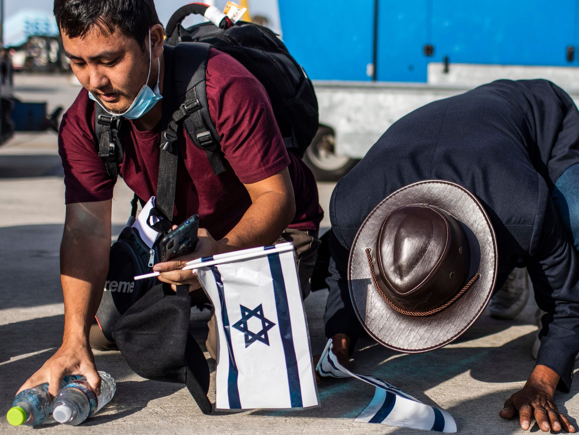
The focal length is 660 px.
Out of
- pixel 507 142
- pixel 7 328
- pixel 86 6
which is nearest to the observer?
pixel 86 6

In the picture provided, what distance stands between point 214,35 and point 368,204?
0.95m

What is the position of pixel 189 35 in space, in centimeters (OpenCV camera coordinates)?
(-40, -73, 270)

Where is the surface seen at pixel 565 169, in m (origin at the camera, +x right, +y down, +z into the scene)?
(1.02, -0.18, 2.42)

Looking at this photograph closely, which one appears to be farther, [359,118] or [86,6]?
[359,118]

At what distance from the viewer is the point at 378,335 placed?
203 cm

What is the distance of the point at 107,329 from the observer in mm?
2392

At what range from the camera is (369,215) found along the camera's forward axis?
2136 mm

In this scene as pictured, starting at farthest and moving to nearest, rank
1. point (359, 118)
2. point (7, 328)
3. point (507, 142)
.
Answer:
point (359, 118), point (7, 328), point (507, 142)

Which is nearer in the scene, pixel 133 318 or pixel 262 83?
pixel 133 318

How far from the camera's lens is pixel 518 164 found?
210cm

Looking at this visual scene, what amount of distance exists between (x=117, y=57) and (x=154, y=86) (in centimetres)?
17

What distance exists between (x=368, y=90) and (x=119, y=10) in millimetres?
4780

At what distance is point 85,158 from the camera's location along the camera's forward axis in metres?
2.17

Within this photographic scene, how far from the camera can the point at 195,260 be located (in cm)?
178

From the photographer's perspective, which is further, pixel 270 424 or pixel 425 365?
pixel 425 365

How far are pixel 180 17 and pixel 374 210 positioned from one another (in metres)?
1.24

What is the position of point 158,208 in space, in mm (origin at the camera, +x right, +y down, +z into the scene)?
(-432, -31, 2215)

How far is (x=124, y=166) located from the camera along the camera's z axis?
7.44ft

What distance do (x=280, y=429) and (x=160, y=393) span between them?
1.50 feet

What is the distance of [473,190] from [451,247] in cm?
32

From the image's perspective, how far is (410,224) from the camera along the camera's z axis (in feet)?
6.22

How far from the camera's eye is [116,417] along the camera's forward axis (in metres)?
2.00
